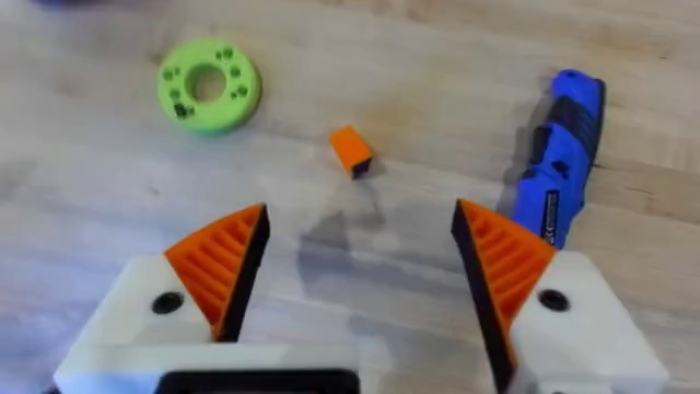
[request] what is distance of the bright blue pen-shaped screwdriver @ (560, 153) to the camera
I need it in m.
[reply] Roughly 0.333 m.
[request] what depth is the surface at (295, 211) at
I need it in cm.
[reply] Estimated at 36.9 cm.
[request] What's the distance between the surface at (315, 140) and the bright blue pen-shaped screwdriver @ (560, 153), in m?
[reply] I'd say 0.212 m.
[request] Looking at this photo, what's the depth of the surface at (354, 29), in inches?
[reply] It's roughly 15.0 in from the lens.
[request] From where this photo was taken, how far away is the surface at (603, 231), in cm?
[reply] Around 36.6 cm.
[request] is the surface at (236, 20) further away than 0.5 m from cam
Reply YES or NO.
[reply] NO.
